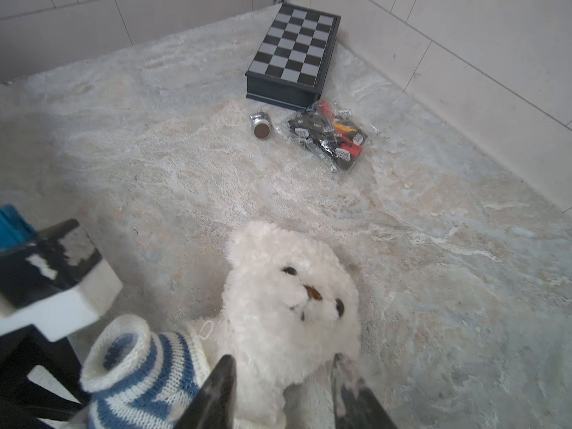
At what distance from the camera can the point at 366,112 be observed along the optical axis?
0.446m

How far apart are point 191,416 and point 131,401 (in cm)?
12.1

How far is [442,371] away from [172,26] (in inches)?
29.46

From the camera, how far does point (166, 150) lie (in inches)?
14.00

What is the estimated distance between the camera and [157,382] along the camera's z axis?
14.6cm

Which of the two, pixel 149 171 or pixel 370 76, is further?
pixel 370 76

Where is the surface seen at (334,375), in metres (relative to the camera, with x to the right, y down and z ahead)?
(0.016, 0.051, 0.079)

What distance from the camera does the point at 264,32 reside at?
54.0 cm

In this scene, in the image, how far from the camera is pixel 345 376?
7.5 cm

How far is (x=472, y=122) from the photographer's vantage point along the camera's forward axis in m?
0.452

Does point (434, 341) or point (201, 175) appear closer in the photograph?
point (434, 341)

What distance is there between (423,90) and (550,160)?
0.226 m

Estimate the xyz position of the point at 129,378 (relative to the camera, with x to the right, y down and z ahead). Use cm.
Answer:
(-9.7, 9.5, 14.0)

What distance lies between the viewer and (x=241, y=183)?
0.341 metres

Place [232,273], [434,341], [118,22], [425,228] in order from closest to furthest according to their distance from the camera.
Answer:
[232,273], [434,341], [425,228], [118,22]

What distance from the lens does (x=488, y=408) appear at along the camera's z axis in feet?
0.791

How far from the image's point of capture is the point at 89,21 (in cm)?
46.3

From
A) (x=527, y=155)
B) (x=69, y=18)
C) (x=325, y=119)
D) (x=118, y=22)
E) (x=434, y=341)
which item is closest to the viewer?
(x=434, y=341)

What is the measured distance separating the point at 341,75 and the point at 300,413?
51.5 cm

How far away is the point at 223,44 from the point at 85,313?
0.529 metres

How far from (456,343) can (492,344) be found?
4.4 cm

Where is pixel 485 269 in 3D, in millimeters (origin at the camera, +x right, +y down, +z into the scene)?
(259, 68, 319)

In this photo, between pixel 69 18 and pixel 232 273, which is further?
pixel 69 18
